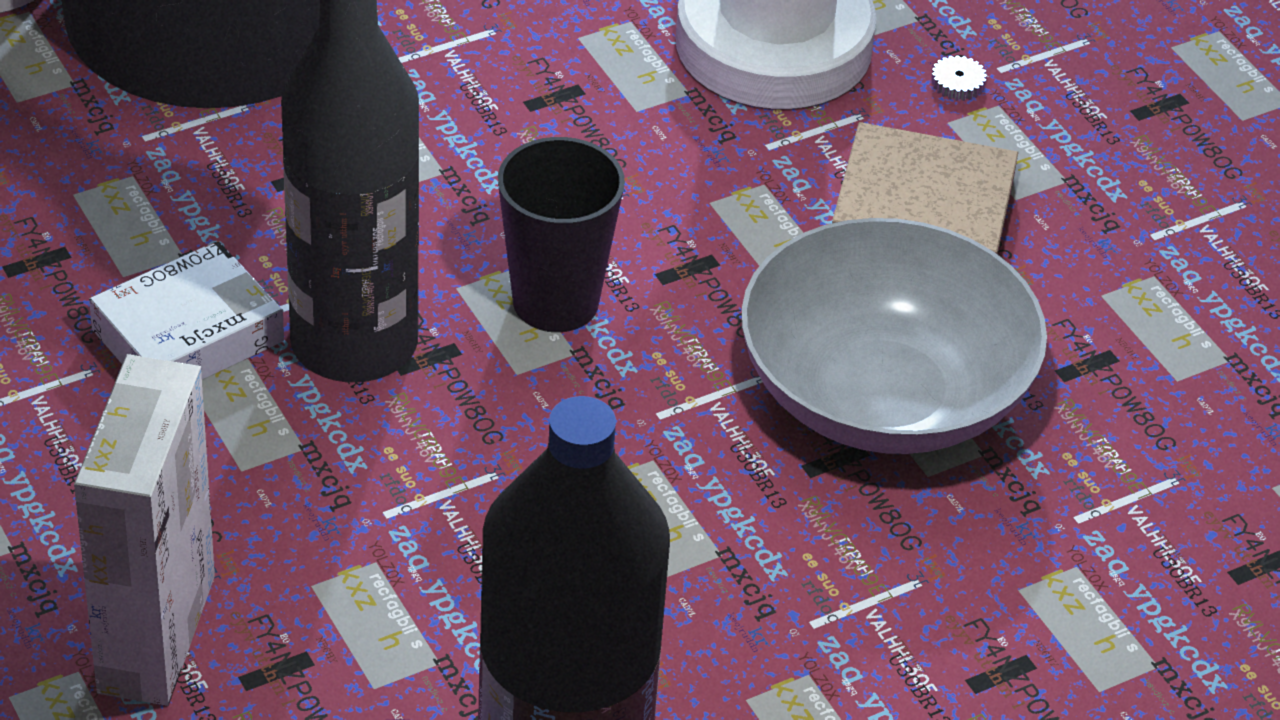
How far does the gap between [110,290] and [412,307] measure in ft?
0.589

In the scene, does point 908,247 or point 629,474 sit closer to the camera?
point 629,474

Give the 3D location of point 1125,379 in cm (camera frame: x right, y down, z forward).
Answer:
(29.0, 1.2, 194.2)

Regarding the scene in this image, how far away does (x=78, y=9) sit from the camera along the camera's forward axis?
2061mm

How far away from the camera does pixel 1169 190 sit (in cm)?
206.2

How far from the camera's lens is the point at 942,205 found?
2005 mm

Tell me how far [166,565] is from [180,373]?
99mm

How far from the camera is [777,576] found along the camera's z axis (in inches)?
71.64

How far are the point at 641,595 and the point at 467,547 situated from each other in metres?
0.331

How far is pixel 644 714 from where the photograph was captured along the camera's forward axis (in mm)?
1582

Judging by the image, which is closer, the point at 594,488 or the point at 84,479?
the point at 594,488

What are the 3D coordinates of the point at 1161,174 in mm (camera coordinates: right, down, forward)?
(332, -118, 2072)

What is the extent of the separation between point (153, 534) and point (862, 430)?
16.51 inches

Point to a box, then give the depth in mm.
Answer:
(190,313), 1903 mm

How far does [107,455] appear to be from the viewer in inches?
64.25

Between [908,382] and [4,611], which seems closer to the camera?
[4,611]

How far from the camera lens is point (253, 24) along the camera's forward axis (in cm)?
202.8

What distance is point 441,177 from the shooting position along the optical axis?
2.036 metres
